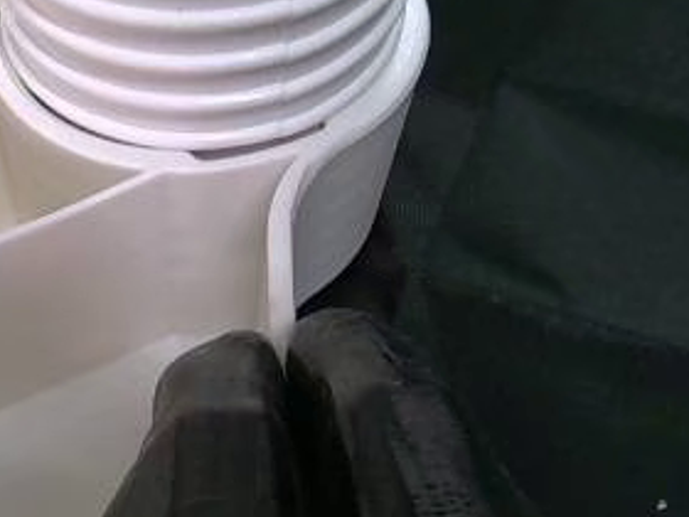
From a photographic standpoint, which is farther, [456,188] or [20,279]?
[456,188]

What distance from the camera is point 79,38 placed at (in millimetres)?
104

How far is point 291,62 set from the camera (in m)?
0.107

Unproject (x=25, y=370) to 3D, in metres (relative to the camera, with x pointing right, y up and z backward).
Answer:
(-0.044, -0.015, -0.133)

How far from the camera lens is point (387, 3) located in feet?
0.365

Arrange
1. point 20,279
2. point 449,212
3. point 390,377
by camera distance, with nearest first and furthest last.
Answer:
point 390,377
point 20,279
point 449,212

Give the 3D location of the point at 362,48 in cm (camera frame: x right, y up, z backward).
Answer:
(0.2, 2.3, -11.2)

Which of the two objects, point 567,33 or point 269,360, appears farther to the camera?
point 567,33

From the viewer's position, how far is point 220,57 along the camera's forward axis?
0.104 m

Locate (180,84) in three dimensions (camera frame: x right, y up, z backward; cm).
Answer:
(-1.7, 1.8, -10.6)

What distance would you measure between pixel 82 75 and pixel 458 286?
6.7cm

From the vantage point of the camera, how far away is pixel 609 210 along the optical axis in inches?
6.24

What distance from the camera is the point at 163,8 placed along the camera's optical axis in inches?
3.93

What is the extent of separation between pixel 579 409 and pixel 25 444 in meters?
0.076

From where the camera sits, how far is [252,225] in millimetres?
124

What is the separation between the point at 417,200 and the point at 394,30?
44 millimetres

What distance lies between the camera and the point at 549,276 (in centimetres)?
15.1

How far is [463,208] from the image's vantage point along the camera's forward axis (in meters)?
0.158

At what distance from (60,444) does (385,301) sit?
0.051 m

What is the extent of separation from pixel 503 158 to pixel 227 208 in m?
0.058

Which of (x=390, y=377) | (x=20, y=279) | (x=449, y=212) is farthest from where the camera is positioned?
(x=449, y=212)

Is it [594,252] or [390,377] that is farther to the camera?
[594,252]

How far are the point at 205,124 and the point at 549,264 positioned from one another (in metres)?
0.064
